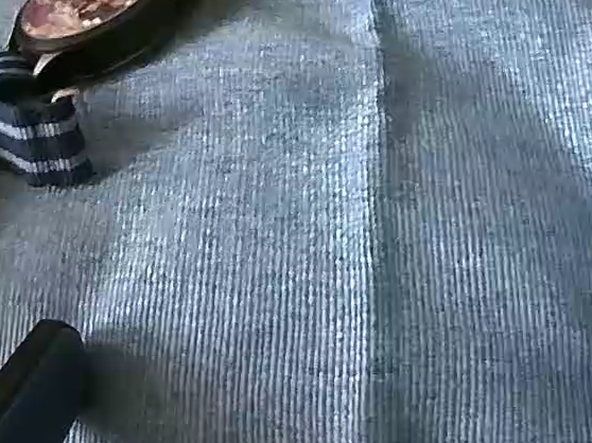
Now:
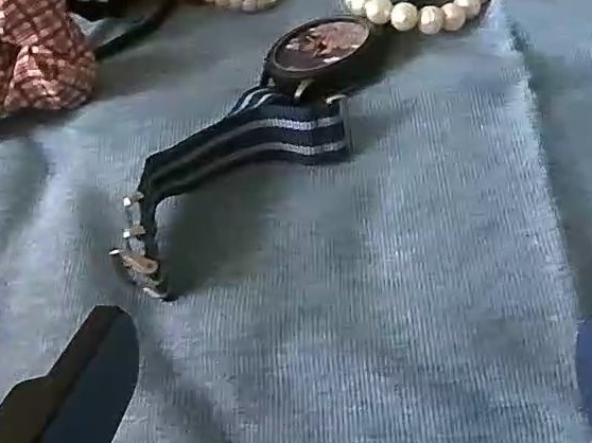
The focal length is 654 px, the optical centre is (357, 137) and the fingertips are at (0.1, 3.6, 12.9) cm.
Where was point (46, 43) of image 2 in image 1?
out of view
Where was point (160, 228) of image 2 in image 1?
out of view
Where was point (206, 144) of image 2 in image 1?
out of view
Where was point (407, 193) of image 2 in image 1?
[155, 254]
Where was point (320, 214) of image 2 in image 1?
[30, 270]
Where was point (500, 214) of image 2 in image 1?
[280, 319]
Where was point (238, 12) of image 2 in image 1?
out of view
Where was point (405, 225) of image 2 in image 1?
[141, 307]
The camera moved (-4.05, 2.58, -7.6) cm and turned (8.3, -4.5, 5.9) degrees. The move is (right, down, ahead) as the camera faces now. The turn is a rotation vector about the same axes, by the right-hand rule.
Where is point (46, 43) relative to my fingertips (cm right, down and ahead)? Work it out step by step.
Match in image 1: out of view, so can't triangulate
Depth ≈ 20.7 cm
Right of the camera ≈ -10.8 cm
Down from the camera ≈ -3.2 cm
Offset = (right, down, depth) − fingertips = (-10.8, -3.2, 20.7) − (0.1, 3.6, 12.9) = (-10.9, -6.8, 7.8) cm
Between the fingers? no
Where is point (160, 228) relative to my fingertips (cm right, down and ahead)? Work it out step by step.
Match in image 1: out of view, so can't triangulate
Depth ≈ 19.2 cm
Right of the camera ≈ -6.0 cm
Down from the camera ≈ 2.8 cm
Offset = (right, down, depth) − fingertips = (-6.0, 2.8, 19.2) − (0.1, 3.6, 12.9) = (-6.1, -0.8, 6.3) cm
Between the fingers? no
